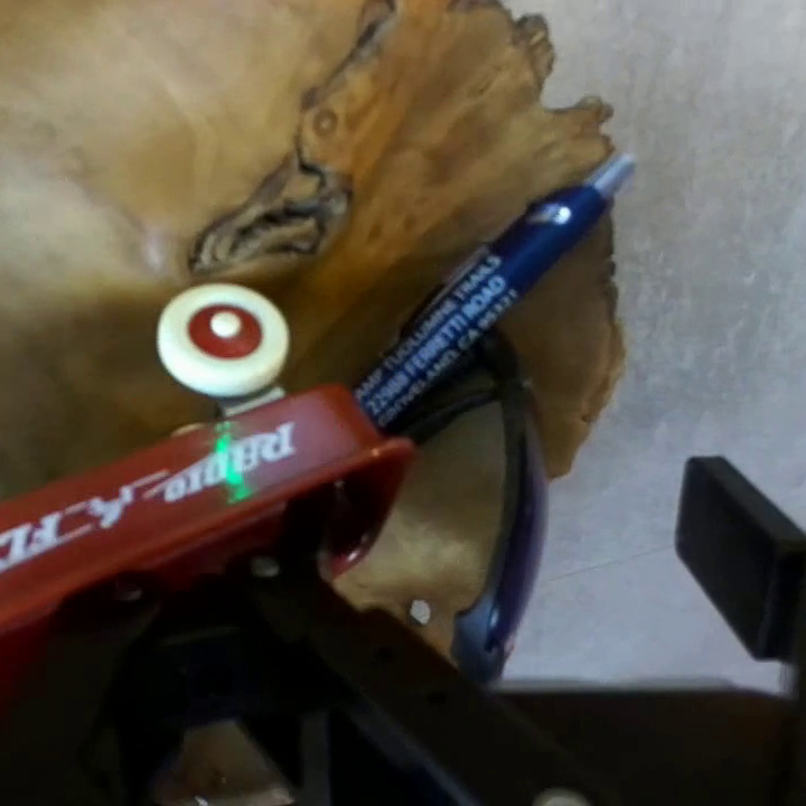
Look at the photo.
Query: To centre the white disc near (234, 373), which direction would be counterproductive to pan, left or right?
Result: right
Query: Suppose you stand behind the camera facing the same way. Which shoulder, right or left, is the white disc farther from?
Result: right
